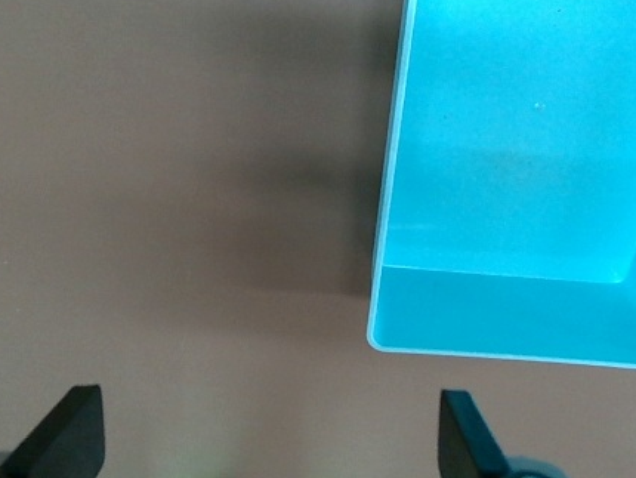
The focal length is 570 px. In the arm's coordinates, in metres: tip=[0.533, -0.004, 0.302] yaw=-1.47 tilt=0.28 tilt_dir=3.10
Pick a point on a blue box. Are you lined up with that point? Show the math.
Blue box: pixel (584, 150)
Going straight down, the gripper lands at: (311, 119)
Offset right in the picture ≈ 0.216 m
Offset up in the picture ≈ -0.026 m
Picture right, in the arm's axes = (cos(yaw), sin(yaw)) = (cos(-1.47), sin(-1.47)) = (0.101, -0.995)
Picture up, in the arm's axes = (-sin(yaw), cos(yaw)) = (0.995, 0.101)
Move = offset right × picture right + offset up × picture up = 0.216 × (0.101, -0.995) + (-0.026) × (0.995, 0.101) = (-0.004, -0.218) m
Target = tip + move = (0.533, -0.004) + (-0.004, -0.218) = (0.529, -0.222) m
Distance to move = √((-0.004)² + (-0.218)²) = 0.218 m
Lined up (within 0.02 m)? 0.218 ≥ 0.02, so no
